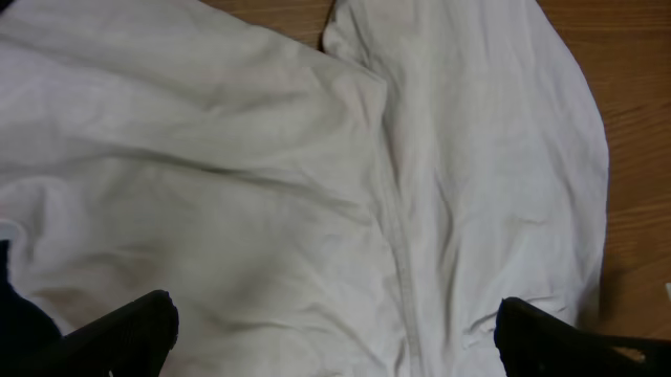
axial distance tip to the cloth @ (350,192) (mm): 217
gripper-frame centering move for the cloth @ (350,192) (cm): 1.3 to the right; 7.2 down
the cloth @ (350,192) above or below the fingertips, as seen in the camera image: above
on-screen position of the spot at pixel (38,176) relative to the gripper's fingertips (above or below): above
